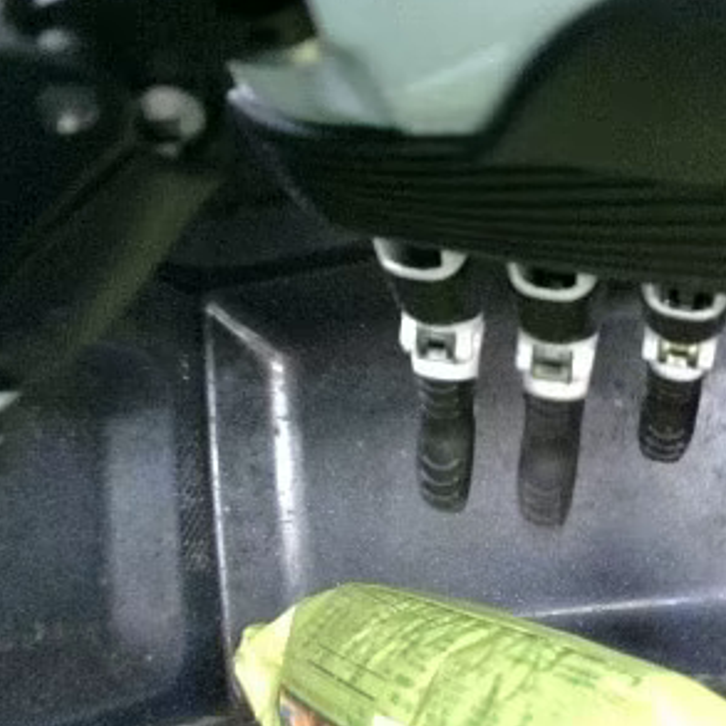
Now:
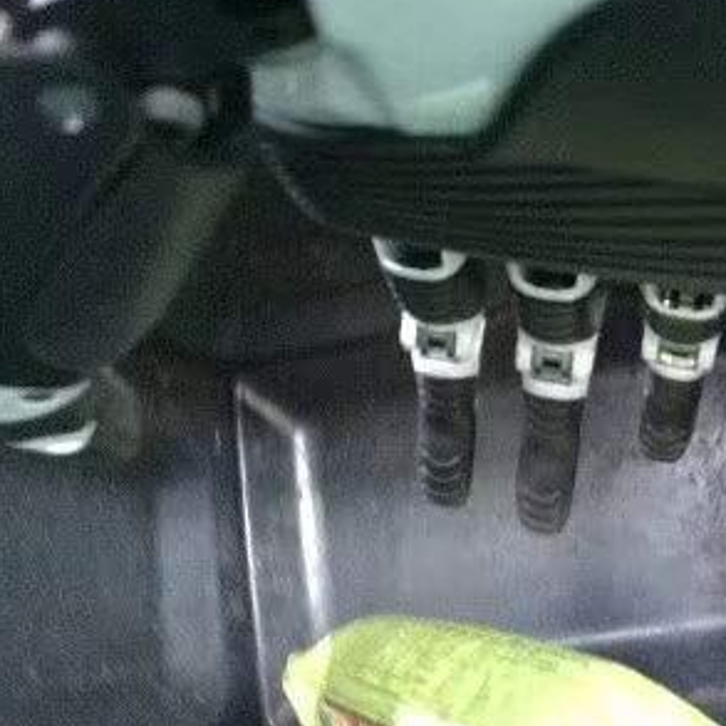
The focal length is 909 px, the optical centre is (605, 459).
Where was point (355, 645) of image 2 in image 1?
[324, 623]
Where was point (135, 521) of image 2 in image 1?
[81, 457]
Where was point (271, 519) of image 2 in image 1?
[242, 456]
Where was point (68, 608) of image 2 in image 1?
out of view
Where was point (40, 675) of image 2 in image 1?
out of view
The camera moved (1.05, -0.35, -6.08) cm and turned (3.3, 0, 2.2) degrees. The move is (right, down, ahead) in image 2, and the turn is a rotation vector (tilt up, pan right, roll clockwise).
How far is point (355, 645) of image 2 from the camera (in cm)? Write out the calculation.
In image 1: (324, 623)
Lens distortion: too large to triangulate
Depth ≈ 25.5 cm
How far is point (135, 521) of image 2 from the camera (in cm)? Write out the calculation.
In image 1: (81, 457)
Lens distortion: too large to triangulate
Depth ≈ 36.3 cm
